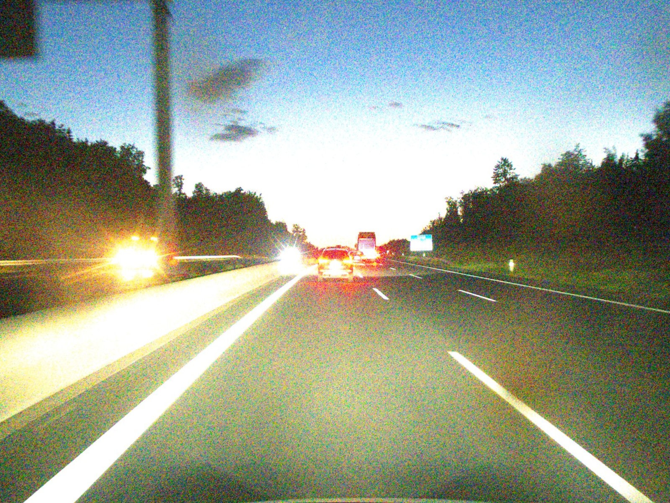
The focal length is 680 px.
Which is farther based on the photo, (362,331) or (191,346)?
(362,331)

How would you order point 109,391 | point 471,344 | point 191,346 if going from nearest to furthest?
point 109,391 → point 191,346 → point 471,344

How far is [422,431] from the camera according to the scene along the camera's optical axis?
19.5 feet

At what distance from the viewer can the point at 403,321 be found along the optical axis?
15124 millimetres

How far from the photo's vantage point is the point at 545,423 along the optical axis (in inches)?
243

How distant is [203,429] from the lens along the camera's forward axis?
19.3 ft

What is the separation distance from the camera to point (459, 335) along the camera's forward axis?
1294cm

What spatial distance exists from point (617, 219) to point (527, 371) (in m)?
35.3

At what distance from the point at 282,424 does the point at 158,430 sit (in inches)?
42.5

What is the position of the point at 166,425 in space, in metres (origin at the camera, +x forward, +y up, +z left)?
(6.04, -1.48, 1.50)

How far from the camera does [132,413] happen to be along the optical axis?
6.39 metres

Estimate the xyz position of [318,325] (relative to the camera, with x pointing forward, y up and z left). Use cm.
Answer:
(1402, -146, 34)

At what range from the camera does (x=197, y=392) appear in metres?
7.40

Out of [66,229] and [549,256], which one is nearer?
[549,256]

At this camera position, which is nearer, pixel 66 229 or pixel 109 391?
pixel 109 391

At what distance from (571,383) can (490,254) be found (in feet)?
199

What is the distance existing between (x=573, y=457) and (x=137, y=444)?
3434 millimetres

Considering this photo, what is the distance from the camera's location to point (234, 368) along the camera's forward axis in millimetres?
8947

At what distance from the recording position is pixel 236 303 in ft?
63.2

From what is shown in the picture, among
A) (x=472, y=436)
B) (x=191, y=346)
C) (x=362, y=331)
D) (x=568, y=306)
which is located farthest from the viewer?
(x=568, y=306)

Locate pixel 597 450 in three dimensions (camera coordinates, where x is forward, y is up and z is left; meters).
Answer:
(5.41, -1.52, -2.11)

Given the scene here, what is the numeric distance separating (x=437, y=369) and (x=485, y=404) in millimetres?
2121

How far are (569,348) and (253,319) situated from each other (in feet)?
22.8
